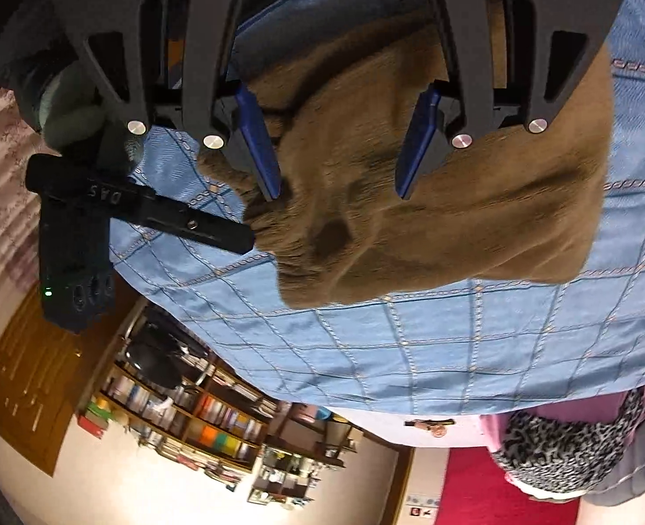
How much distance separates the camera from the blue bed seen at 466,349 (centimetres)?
40.4

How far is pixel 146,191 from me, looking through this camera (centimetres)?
11.2

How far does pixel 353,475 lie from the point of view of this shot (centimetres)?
334.8

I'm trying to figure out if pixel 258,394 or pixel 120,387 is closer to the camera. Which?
pixel 120,387

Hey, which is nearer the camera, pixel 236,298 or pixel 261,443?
pixel 236,298

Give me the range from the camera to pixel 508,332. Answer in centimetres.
34.1

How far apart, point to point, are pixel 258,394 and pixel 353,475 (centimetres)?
260.6

